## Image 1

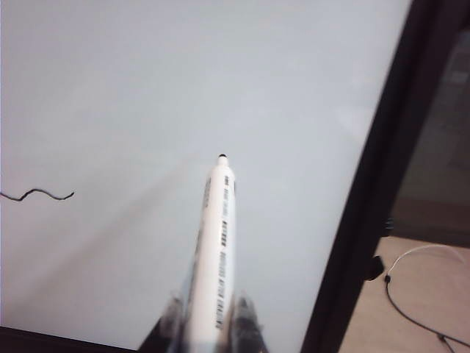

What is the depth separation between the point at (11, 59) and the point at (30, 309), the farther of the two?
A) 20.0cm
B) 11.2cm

B

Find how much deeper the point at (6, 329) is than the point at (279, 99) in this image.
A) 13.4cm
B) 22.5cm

A

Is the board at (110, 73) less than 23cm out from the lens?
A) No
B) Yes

A

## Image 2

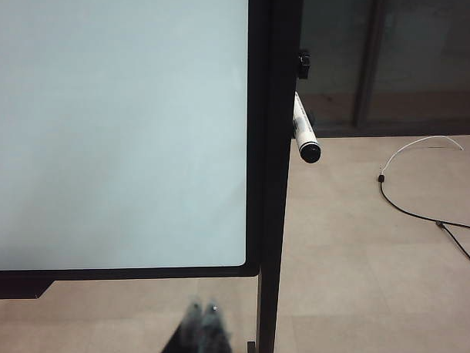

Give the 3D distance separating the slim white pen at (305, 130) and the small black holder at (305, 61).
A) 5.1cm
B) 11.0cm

A

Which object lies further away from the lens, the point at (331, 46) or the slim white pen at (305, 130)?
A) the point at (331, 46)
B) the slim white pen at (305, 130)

A

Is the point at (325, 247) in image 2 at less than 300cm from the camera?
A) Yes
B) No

A

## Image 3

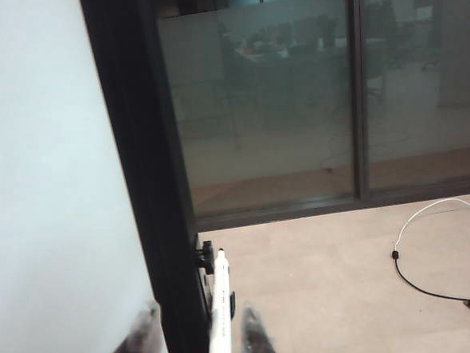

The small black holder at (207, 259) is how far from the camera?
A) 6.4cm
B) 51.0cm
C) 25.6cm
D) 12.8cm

C

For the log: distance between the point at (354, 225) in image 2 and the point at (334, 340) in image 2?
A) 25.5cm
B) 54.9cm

B

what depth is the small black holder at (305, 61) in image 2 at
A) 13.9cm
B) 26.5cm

B

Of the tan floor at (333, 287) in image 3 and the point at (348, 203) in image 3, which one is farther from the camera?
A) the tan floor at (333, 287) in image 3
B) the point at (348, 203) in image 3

B

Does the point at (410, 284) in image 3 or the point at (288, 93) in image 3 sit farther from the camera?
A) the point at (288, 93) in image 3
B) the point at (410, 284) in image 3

A

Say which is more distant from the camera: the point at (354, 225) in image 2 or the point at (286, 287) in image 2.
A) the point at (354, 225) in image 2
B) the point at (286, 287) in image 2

A

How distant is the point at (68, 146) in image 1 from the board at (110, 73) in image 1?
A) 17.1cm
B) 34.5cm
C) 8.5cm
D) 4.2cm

C

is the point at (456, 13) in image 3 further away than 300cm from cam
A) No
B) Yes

A

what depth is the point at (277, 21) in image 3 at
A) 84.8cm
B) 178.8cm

B

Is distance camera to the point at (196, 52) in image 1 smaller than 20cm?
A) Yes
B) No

B

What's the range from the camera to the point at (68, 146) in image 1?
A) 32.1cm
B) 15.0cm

A

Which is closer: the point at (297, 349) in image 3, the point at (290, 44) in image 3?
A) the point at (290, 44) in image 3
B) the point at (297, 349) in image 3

B

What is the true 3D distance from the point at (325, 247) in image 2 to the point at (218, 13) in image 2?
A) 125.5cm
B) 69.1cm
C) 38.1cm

A

